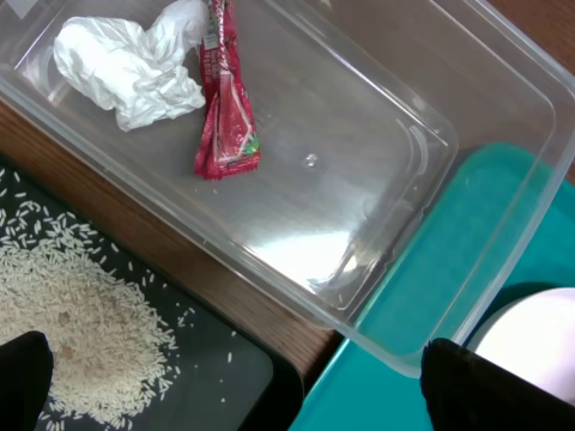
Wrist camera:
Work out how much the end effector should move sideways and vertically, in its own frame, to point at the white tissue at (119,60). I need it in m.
left by 0.068 m, then up by 0.055 m
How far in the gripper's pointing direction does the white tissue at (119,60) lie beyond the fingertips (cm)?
about 16.6 cm
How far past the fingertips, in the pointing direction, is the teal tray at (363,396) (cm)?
about 13.0 cm
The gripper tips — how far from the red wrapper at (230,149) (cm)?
about 17.1 cm
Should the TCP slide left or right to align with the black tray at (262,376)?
right
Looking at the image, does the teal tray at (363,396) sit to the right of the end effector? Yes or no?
yes
